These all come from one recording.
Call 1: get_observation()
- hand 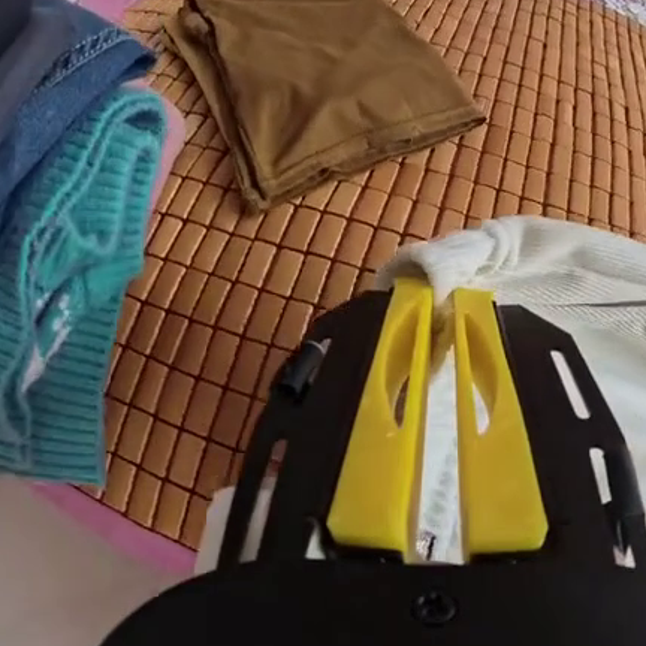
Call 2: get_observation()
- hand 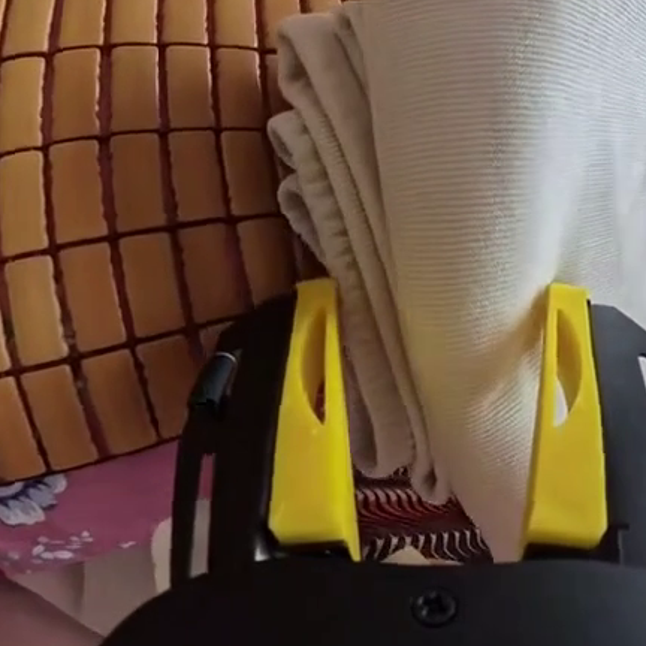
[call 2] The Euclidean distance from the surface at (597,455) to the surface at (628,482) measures 0.3 inches.
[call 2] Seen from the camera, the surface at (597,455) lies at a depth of 2.5 inches.
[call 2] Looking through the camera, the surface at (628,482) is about 2.3 inches away.
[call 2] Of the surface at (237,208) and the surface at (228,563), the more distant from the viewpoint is the surface at (237,208).
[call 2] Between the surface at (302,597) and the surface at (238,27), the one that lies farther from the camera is the surface at (238,27).
